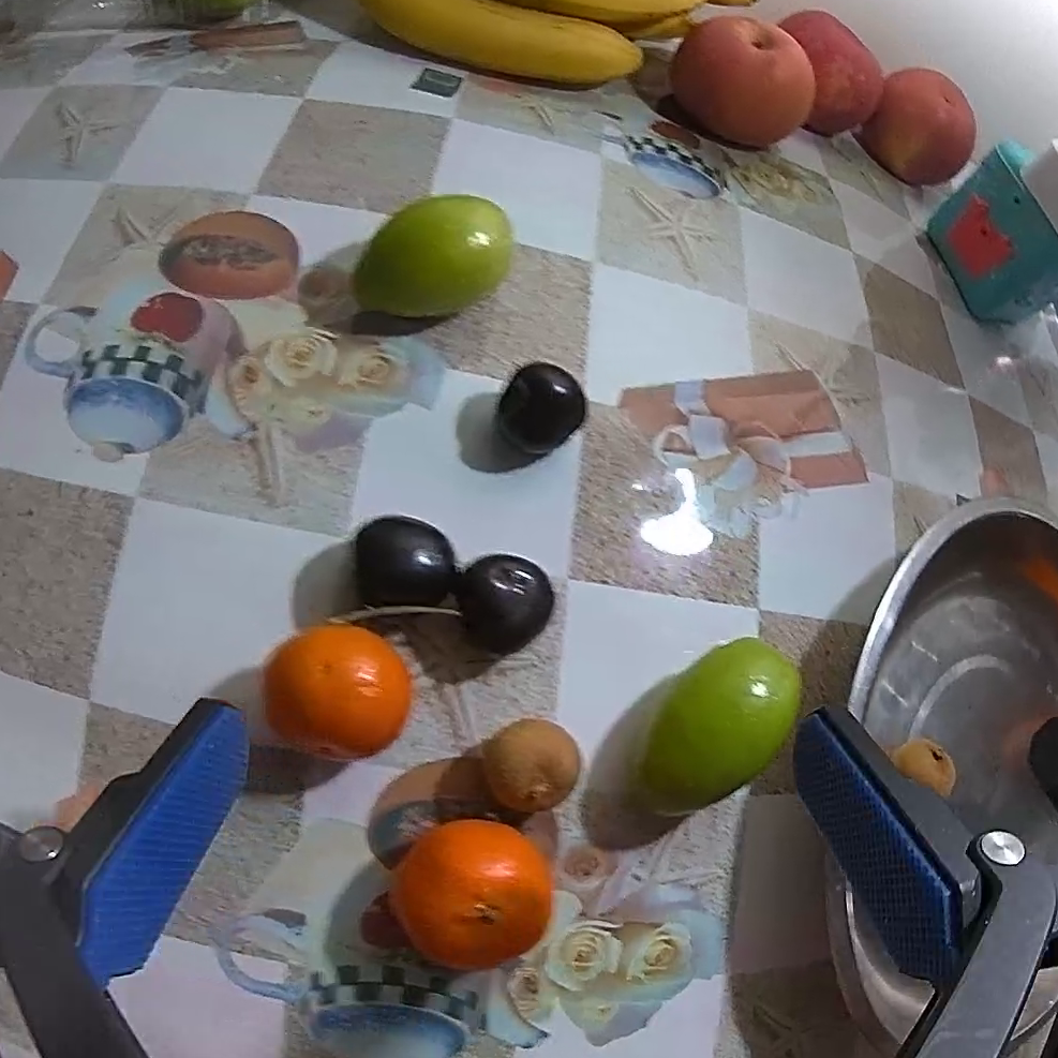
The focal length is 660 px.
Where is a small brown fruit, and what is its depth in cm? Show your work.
Position in the image: (531, 760)
Edges: (485, 776), (579, 753)
Span in the image = √((579 - 485)² + (776 - 753)²) = 97 px
Physical span ≈ 2.4 cm
Distance from the camera = focal length × physical span / span in the image = 660 × 2.4 / 97 = 16.3 cm
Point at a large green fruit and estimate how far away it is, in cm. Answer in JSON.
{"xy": [727, 717], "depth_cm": 15.9}
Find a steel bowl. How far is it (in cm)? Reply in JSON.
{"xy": [995, 629], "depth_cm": 23.1}
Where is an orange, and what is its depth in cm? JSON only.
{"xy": [340, 693], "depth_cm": 14.0}
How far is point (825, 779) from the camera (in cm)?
9.5
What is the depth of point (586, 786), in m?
0.178
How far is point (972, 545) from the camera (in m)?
0.215
